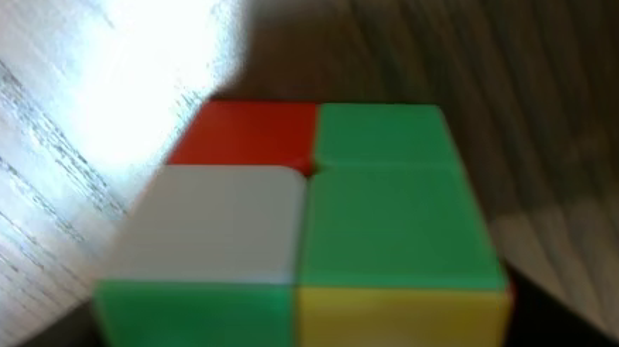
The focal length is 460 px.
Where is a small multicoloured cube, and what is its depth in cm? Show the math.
Position in the image: (304, 258)
Opposite edges: (122, 234), (486, 234)
Size in pixels = 486 − 122 = 364 px
Actual size ≈ 4.9 cm
Distance from the camera = focal length × actual size / size in pixels = 460 × 4.9 / 364 = 6.2 cm
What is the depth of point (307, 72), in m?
0.09
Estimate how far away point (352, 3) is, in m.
0.09
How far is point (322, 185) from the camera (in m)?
0.07
